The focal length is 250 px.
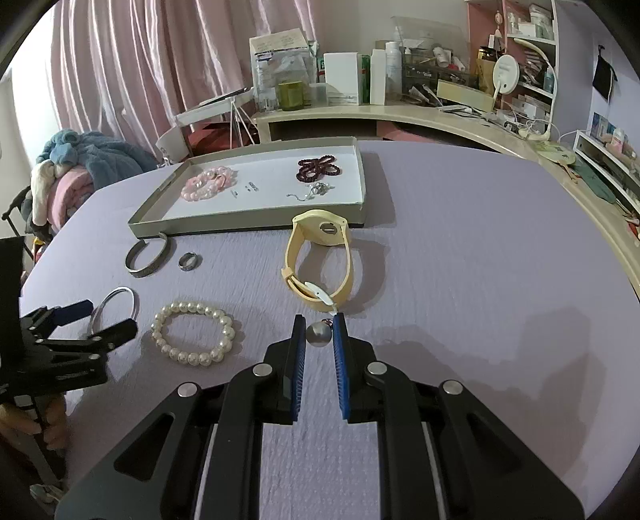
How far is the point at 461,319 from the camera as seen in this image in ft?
0.517

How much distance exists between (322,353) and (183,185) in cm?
35.8

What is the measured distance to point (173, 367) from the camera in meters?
0.151

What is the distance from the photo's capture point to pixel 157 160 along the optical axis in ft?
3.413

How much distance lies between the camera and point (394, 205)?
259 mm

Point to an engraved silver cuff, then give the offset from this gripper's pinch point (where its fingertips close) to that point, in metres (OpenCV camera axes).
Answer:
(147, 256), offset (-0.206, -0.041, 0.115)

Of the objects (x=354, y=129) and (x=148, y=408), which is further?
(x=354, y=129)

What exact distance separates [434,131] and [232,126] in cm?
60.1

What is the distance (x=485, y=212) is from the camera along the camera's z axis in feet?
0.790

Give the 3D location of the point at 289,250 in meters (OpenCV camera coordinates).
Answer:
(-0.023, -0.007, 0.193)

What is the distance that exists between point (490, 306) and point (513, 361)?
0.050 metres

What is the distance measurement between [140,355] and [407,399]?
206 mm

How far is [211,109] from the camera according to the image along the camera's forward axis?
58.8cm

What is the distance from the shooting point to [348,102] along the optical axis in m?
0.681

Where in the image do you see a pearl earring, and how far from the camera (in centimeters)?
(319, 333), 12.2 centimeters

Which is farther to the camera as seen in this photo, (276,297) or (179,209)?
(179,209)

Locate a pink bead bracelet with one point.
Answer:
[208,182]

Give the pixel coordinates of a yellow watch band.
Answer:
(320,256)

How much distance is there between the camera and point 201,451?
0.047m

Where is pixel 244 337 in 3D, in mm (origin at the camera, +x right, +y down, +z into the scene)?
(-54, 56, 168)

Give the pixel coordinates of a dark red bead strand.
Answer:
[317,168]

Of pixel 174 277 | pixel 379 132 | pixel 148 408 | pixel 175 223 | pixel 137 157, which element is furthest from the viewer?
pixel 137 157

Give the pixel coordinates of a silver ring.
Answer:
(189, 260)
